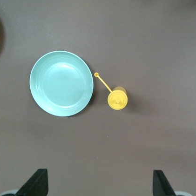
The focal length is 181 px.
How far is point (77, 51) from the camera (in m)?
0.55
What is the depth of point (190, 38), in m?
0.53
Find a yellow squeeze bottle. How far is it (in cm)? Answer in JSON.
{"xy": [116, 98], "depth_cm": 42.1}
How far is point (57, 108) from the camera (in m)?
0.57
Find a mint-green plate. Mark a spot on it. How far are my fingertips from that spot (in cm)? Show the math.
Where the fingertips would meet: at (102, 173), depth ≈ 16.4 cm
Mint-green plate: at (61, 83), depth ≈ 56.4 cm
Forward = object depth - fingertip depth = 56.4 - 16.4 = 40.0 cm
Right of the fingertips ≈ -15.3 cm
Down from the fingertips ≈ -13.8 cm
Total distance = sqrt(forward^2 + right^2 + down^2) = sqrt(40.0^2 + (-15.3)^2 + (-13.8)^2) = 45.0 cm
